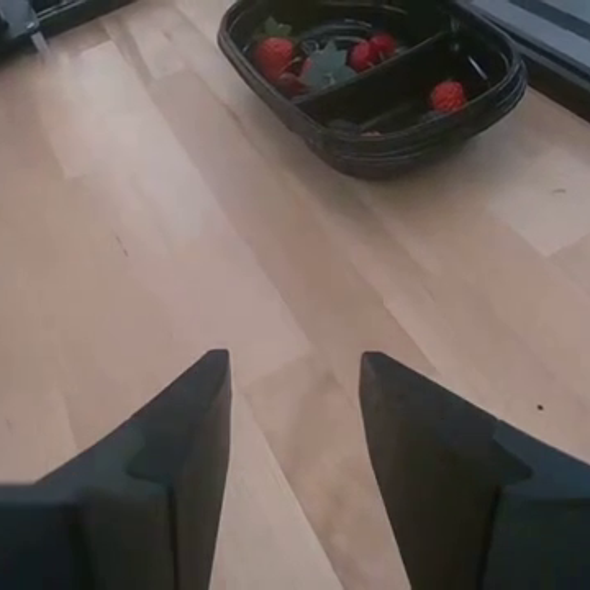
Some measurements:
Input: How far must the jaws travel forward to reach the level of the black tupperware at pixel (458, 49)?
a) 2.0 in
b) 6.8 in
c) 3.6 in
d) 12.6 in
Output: d) 12.6 in
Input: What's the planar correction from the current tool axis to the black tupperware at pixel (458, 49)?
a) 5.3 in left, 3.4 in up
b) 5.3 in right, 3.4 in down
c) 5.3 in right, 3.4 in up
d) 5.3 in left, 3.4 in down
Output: c) 5.3 in right, 3.4 in up
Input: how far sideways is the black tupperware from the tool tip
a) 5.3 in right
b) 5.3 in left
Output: a) 5.3 in right
